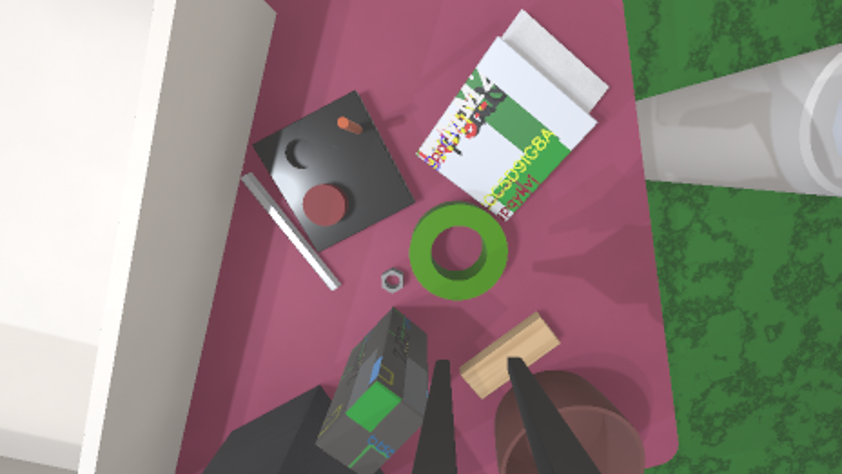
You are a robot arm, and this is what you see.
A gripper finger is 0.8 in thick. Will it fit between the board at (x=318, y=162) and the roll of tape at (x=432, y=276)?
nope
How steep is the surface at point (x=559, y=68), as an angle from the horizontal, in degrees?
0
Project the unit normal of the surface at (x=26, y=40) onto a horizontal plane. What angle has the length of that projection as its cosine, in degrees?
90
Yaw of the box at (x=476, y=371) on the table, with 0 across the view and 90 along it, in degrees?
38
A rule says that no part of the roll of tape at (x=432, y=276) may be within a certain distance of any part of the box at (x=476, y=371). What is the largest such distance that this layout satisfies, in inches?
1.5
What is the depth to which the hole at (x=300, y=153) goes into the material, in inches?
0.3
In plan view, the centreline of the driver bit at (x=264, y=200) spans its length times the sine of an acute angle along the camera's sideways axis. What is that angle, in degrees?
39
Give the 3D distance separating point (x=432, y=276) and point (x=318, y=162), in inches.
3.5
